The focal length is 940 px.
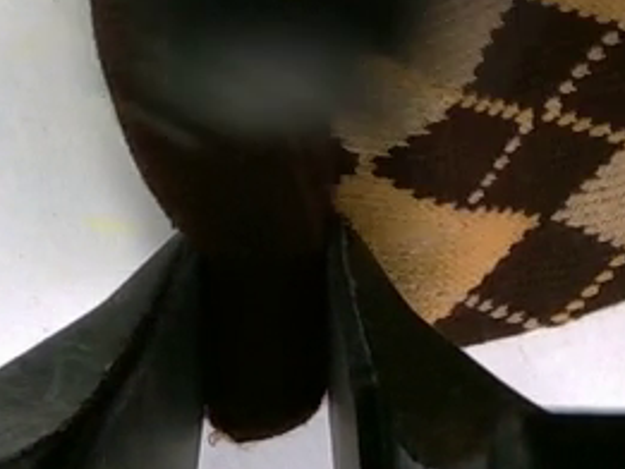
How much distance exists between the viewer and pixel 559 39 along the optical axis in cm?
14.0

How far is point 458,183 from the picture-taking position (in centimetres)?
14.9

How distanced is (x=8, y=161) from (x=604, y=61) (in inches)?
3.62

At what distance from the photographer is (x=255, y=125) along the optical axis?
0.132m

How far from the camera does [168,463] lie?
113mm

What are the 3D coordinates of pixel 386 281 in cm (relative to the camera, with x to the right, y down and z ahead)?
(0.9, 0.6, 11.9)

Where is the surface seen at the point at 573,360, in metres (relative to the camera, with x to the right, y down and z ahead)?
(0.048, 0.023, 0.177)

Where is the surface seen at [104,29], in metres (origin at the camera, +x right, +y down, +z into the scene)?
(-0.029, -0.029, 0.129)

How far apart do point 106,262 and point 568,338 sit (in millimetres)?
84

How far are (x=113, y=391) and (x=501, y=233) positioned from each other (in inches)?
3.34

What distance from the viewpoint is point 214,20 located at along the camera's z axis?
4.81 inches

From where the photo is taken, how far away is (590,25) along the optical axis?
0.140 meters

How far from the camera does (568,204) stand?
15.4 cm

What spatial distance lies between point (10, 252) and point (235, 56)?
0.049 meters

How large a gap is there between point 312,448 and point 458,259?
47 millimetres

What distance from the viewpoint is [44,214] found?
14.4cm

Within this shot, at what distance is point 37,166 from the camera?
0.460ft
